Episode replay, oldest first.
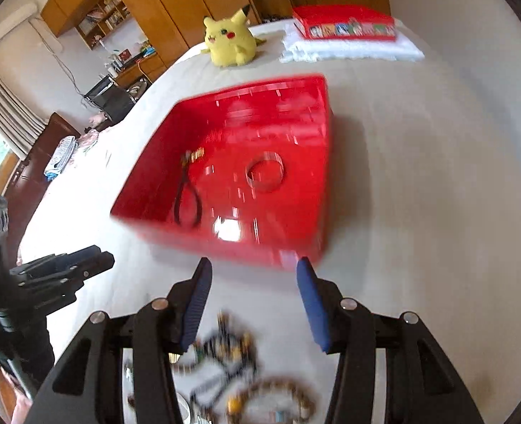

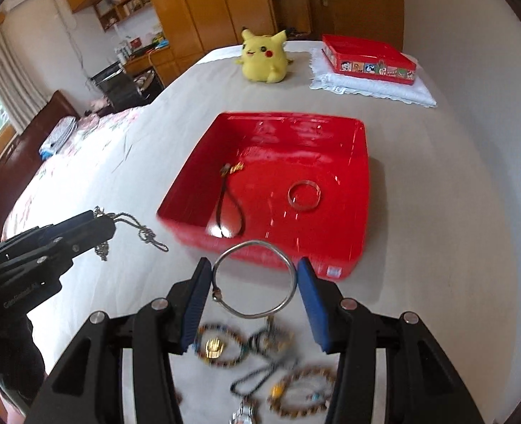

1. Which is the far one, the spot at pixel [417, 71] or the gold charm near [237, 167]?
The spot at pixel [417, 71].
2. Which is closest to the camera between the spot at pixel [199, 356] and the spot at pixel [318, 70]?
The spot at pixel [199, 356].
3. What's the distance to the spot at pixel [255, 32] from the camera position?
1.473 metres.
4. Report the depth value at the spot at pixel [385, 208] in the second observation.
0.282 metres.
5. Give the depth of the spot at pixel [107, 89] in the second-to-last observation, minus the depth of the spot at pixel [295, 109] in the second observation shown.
1.086 metres.
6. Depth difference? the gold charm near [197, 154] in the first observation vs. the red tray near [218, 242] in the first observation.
0.151 metres.
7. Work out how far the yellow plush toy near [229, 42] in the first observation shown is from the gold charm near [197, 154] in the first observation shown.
0.323 metres.
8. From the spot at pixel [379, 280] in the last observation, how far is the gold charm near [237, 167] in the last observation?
0.282 metres.
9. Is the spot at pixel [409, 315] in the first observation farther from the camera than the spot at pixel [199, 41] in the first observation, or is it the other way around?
The spot at pixel [199, 41] in the first observation.
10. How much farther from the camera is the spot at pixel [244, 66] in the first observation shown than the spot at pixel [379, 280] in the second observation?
0.230 metres.
